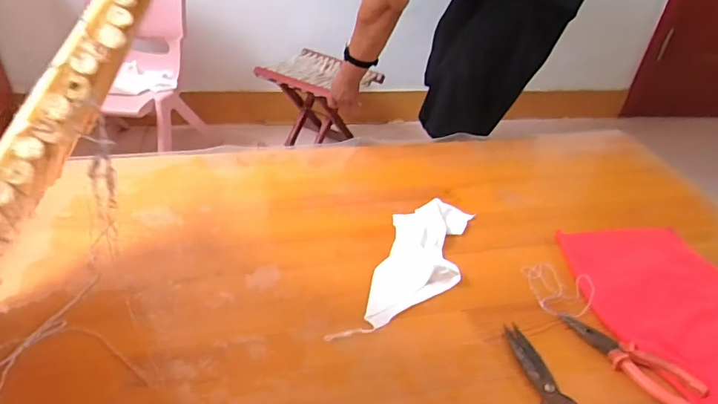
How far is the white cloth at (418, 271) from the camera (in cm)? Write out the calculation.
Opposite edges: (428, 202), (386, 324)
Real span ≈ 17.3 cm
Apparent span = √((428 − 386)² + (324 − 202)²) = 129 px
Focal length ≈ 490 px
Distance = focal length × real span ÷ apparent span = 490 × 17.3 ÷ 129 = 65.7 cm
